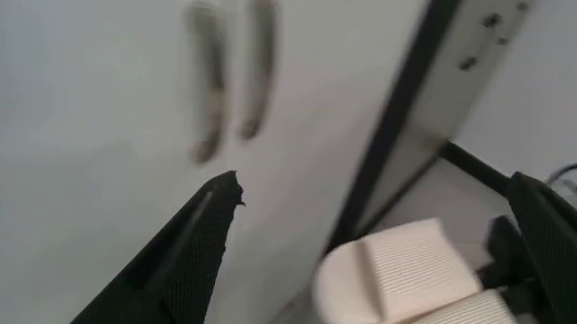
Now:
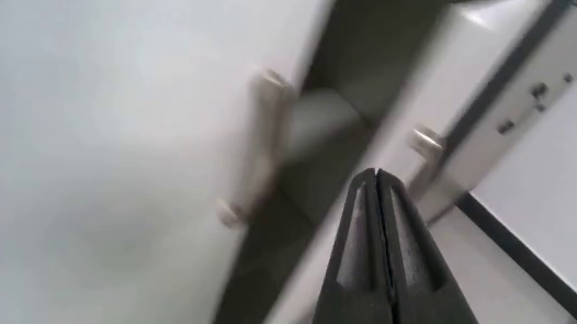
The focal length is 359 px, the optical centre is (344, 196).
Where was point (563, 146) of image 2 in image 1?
[530, 77]
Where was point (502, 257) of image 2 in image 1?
[493, 197]
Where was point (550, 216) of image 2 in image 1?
[530, 148]
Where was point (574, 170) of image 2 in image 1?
[545, 98]
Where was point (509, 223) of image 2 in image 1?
[494, 163]
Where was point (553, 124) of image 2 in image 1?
[517, 57]
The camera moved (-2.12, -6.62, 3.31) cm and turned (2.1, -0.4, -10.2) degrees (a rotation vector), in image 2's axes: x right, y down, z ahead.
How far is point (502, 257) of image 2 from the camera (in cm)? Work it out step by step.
Match in image 1: (493, 197)
Lens distortion: small
Corrected for the turn = (493, 197) rotated by (-2.1, 0.4, 10.2) degrees = (493, 237)
Disparity in y = 237 - 257 = -20 px
Pixels from centre = 237 - 196 = 41 px
Depth = (focal length × move down - pixels from centre × move ahead) / disparity = (359 × (-6.62) - 41 × 3.31) / (-20) = (-2376.58 - 135.71) / (-20) = -2512.29 / (-20) = 125.6 cm
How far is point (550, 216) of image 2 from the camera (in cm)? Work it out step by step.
Match in image 1: (530, 148)
Lens distortion: small
Corrected for the turn = (530, 148) rotated by (-2.1, 0.4, 10.2) degrees = (537, 195)
Disparity in y = 195 - 216 = -21 px
Pixels from centre = 195 - 196 = -1 px
Depth = (focal length × move down - pixels from centre × move ahead) / disparity = (359 × (-6.62) - (-1) × 3.31) / (-21) = (-2376.58 - (-3.31)) / (-21) = -2373.27 / (-21) = 113.0 cm
